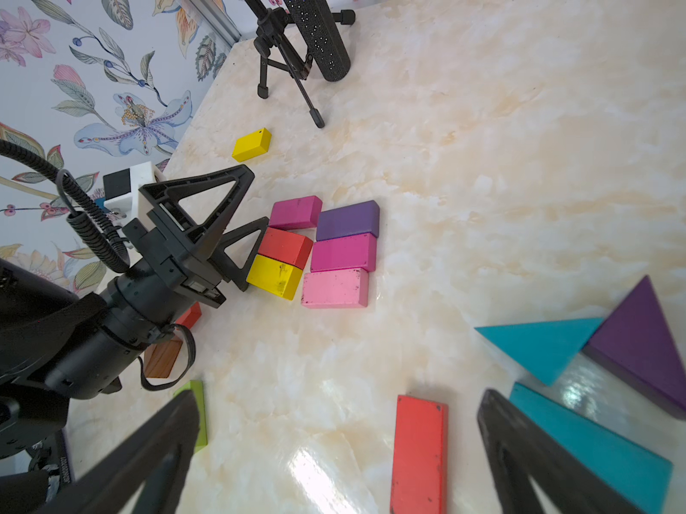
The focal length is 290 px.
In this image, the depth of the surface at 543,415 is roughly 6 inches.
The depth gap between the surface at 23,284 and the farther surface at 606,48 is 2 inches.
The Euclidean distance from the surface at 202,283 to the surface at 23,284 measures 4 inches.
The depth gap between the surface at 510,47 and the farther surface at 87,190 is 12 inches.
